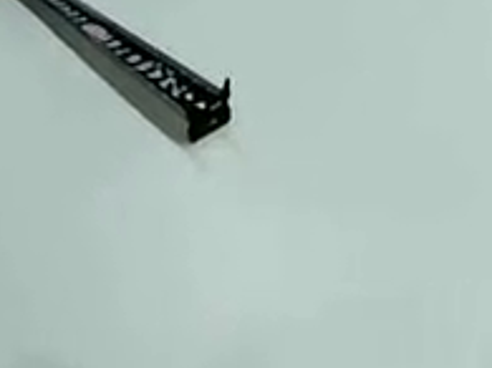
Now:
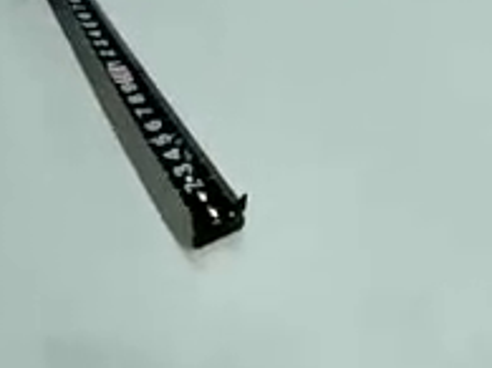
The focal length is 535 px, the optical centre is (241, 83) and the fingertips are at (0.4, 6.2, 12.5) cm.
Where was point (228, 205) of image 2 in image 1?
[213, 97]
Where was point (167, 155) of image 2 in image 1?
[152, 75]
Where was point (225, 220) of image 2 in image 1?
[213, 112]
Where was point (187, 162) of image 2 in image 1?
[170, 77]
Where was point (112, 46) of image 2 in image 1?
[82, 14]
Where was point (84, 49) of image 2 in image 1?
[58, 22]
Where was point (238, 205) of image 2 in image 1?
[222, 95]
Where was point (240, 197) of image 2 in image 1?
[222, 88]
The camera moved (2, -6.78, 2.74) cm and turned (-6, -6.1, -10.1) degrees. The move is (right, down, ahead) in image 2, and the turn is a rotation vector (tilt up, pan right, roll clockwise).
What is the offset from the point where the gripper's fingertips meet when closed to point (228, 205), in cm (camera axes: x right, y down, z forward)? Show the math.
In image 1: (213, 97)
Lens distortion: small
Without the rotation = (213, 97) rotated by (6, 6.1, 10.1) degrees = (273, 41)
Shift in y = 41 - 205 = -164 px
Pixels from centre = 41 - 83 = -42 px
Depth = (focal length · move down - pixels from centre · move ahead) / shift = (535 · (-6.78) - (-42) · 2.74) / (-164) = (-3627.3 - (-115.08)) / (-164) = -3512.22 / (-164) = 21.4 cm
Right of the camera = (x - centre x) · depth / focal length = (228 - 241) · 21.4 / 535 = -0.5 cm
Down from the camera = (y - centre y) · depth / focal length = (205 - 83) · 21.4 / 535 = 4.9 cm
Offset = (right, down, depth) - fingertips = (-0.5, 4.9, 21.4) - (0.4, 6.2, 12.5) = (-0.9, -1.3, 8.9) cm
Would the fingertips close on that exact spot? no
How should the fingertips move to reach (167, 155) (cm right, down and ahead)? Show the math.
In image 1: (152, 75)
Lens distortion: small
Without the rotation = (152, 75) rotated by (6, 6.1, 10.1) degrees = (217, 9)
Shift in y = 9 - 155 = -146 px
Pixels from centre = 9 - 83 = -74 px
Depth = (focal length · move down - pixels from centre · move ahead) / shift = (535 · (-6.78) - (-74) · 2.74) / (-146) = (-3627.3 - (-202.76)) / (-146) = -3424.54 / (-146) = 23.5 cm
Right of the camera = (x - centre x) · depth / focal length = (167 - 241) · 23.5 / 535 = -3.3 cm
Down from the camera = (y - centre y) · depth / focal length = (155 - 83) · 23.5 / 535 = 3.2 cm
Offset = (right, down, depth) - fingertips = (-3.3, 3.2, 23.5) - (0.4, 6.2, 12.5) = (-3.7, -3.0, 11.0) cm
Would the fingertips close on that exact spot? no
